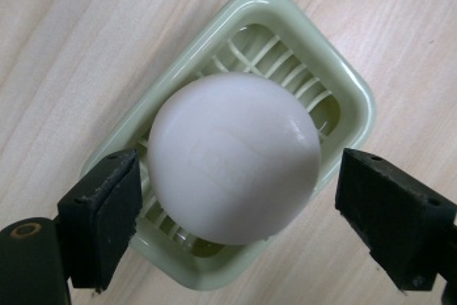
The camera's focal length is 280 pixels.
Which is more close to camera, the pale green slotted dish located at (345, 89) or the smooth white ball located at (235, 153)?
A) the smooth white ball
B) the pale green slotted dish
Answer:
A
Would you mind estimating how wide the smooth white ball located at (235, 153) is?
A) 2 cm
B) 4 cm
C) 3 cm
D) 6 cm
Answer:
D
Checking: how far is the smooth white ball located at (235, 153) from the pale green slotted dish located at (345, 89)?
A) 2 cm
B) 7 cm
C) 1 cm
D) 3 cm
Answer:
B
